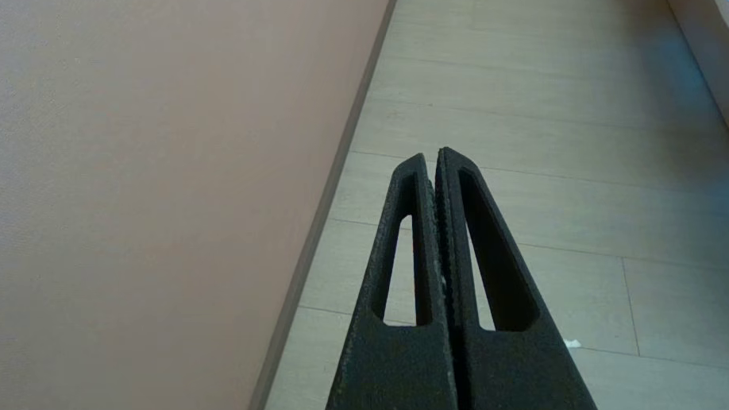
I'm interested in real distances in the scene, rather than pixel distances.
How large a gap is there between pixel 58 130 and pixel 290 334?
0.59 m

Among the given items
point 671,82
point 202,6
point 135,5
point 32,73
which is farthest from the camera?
point 671,82

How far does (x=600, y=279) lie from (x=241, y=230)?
0.63 meters

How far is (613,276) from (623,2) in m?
1.05

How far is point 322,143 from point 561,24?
36.68 inches

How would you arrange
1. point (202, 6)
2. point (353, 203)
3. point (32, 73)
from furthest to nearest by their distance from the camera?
point (353, 203) → point (202, 6) → point (32, 73)

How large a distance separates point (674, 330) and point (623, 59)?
804 mm

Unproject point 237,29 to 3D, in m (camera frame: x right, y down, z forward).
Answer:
(-0.128, -0.178, 0.522)

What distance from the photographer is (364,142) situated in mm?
1135

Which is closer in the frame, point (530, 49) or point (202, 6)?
point (202, 6)

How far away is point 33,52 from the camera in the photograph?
27.9 centimetres

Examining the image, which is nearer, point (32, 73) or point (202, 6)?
point (32, 73)

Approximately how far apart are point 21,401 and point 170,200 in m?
0.18

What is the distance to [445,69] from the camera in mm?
1313

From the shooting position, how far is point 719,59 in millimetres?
1181

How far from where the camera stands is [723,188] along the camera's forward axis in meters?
1.02

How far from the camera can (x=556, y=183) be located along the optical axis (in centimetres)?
103.9

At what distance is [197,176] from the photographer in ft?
1.58

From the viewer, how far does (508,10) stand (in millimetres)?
1516

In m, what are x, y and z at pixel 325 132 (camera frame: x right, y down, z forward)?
(-0.068, -0.132, 0.940)

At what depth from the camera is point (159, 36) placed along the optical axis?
0.39 m

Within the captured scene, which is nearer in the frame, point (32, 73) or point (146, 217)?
point (32, 73)

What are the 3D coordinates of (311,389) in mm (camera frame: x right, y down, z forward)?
(-77, 274, 776)
